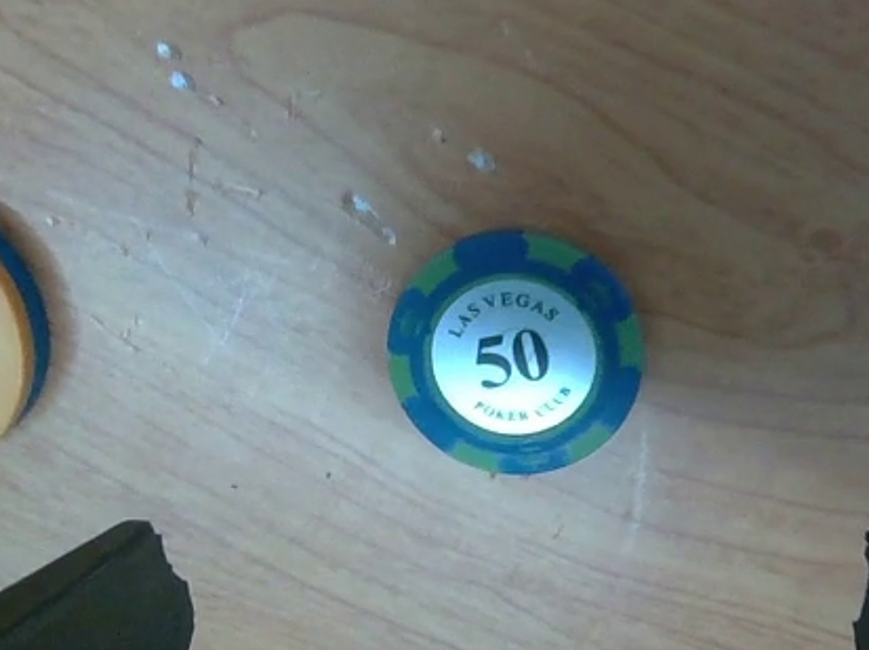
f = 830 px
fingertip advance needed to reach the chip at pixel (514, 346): 3.9 centimetres.
